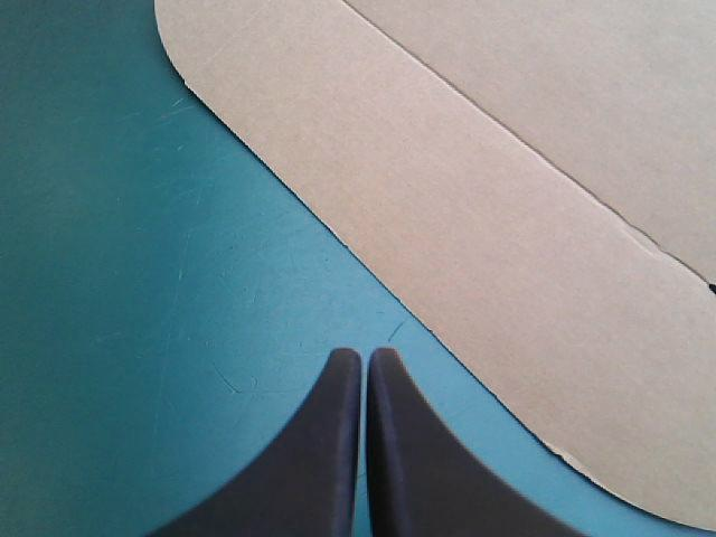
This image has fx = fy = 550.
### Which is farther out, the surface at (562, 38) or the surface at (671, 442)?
the surface at (562, 38)

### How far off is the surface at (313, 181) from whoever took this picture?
approx. 11.6 inches

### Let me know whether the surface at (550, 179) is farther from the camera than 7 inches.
yep

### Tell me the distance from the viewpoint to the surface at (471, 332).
approx. 10.2 inches

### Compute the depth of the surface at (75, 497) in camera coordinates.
approx. 9.2 inches

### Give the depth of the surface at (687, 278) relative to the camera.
approx. 10.6 inches

